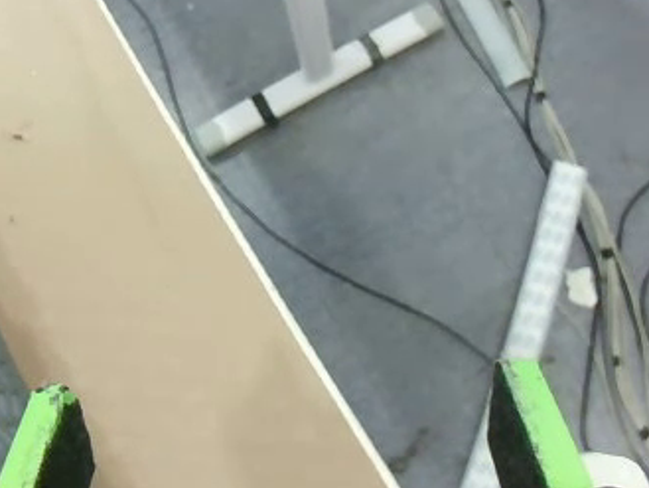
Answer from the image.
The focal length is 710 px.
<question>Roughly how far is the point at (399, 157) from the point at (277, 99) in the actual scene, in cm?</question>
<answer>About 24.4 cm</answer>
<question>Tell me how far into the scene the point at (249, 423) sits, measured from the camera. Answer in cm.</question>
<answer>About 30.6 cm</answer>
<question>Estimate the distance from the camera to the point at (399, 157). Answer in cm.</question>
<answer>About 125.7 cm</answer>
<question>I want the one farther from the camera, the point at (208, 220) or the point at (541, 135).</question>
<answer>The point at (541, 135)</answer>
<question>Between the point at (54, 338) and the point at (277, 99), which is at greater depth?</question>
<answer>The point at (277, 99)</answer>
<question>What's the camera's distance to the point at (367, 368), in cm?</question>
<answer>About 118.1 cm</answer>
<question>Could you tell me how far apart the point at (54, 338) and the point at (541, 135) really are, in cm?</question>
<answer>About 108.0 cm</answer>
